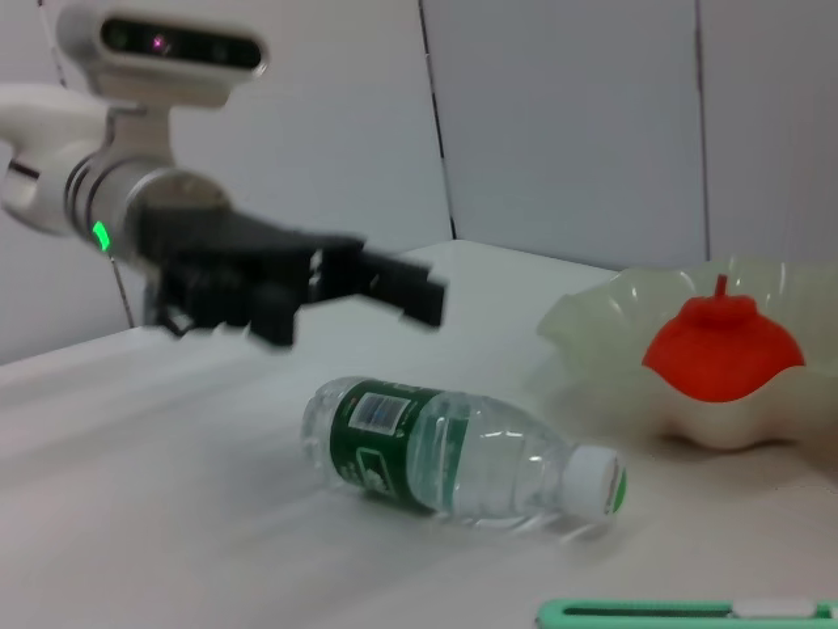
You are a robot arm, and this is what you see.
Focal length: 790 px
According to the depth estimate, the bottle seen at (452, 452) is 38 cm from the camera.
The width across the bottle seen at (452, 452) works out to 6 cm.
